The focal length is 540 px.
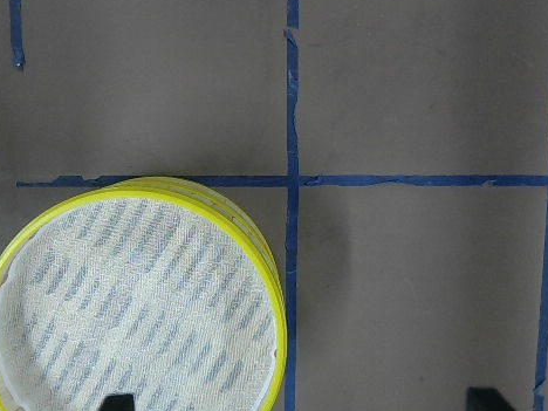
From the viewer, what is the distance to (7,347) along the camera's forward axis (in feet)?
1.325

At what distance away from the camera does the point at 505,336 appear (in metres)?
0.515

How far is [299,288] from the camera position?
1.648ft

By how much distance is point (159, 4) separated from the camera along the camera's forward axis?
46.8 centimetres

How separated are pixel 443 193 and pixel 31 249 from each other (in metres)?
0.352

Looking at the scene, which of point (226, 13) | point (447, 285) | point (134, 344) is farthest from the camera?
point (447, 285)

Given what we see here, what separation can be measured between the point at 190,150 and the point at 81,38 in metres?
0.135

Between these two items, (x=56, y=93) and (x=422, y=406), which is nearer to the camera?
(x=56, y=93)

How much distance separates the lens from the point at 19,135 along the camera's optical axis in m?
0.476

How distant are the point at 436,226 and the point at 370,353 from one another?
0.133m

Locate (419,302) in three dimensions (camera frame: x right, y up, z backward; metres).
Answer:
(0.135, -0.090, -0.508)

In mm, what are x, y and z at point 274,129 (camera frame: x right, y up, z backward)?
(0, 68, -485)

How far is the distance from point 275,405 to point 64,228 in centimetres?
26.0

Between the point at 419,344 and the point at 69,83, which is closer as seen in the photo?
the point at 69,83

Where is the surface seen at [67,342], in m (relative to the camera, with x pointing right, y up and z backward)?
(-0.160, -0.106, -0.415)

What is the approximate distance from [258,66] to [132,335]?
0.250 meters

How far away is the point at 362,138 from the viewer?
48.9 cm

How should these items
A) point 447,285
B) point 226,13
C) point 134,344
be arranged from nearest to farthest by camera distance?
point 134,344, point 226,13, point 447,285

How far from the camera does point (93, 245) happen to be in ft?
1.333

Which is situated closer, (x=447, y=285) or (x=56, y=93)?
(x=56, y=93)

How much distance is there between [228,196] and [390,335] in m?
0.199

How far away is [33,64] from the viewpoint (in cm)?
46.9

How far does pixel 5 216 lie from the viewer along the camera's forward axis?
484 millimetres
